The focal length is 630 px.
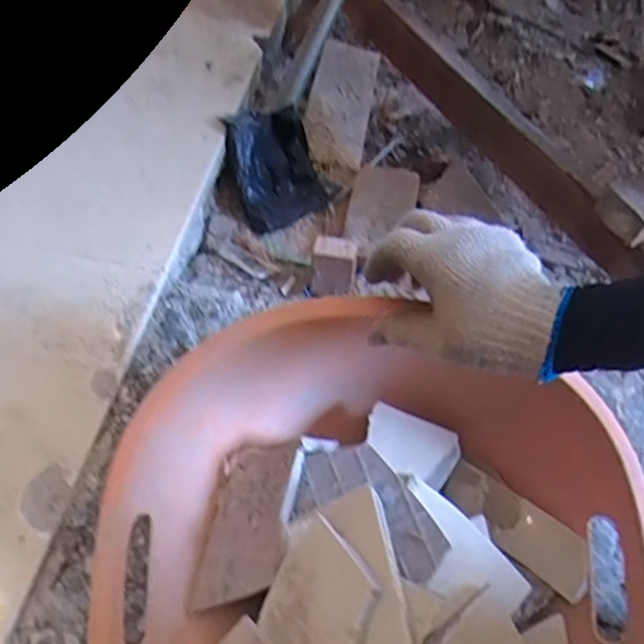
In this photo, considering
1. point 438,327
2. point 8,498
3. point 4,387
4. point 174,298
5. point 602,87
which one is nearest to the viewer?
point 438,327

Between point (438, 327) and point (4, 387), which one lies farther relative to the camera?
point (4, 387)

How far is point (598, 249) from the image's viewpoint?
2.406 feet

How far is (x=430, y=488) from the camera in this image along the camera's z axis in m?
0.519

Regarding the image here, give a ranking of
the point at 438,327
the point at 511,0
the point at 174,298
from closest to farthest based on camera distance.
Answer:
the point at 438,327 < the point at 174,298 < the point at 511,0

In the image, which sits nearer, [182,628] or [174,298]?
[182,628]

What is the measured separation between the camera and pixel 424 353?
45.3 cm

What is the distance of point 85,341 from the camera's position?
25.78 inches

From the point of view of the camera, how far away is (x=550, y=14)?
51.01 inches

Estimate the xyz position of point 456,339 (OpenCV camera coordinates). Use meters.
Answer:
(0.092, 0.012, 0.433)

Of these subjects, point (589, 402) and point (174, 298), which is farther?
point (174, 298)

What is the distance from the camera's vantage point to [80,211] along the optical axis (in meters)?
0.767

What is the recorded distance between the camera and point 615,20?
4.253 feet

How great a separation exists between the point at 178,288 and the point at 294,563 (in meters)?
0.365

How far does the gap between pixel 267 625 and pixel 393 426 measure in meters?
0.190

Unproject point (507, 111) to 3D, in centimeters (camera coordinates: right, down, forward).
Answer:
(23.0, -26.0, 78.4)

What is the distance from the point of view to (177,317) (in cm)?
69.9

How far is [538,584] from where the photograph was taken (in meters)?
0.506

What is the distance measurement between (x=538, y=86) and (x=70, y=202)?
848mm

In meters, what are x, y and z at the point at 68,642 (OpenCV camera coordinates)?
(-0.202, 0.255, 0.504)

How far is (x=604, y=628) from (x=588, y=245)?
41.0 centimetres

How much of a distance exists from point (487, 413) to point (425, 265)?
6.36 inches

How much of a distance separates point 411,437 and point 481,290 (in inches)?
7.07
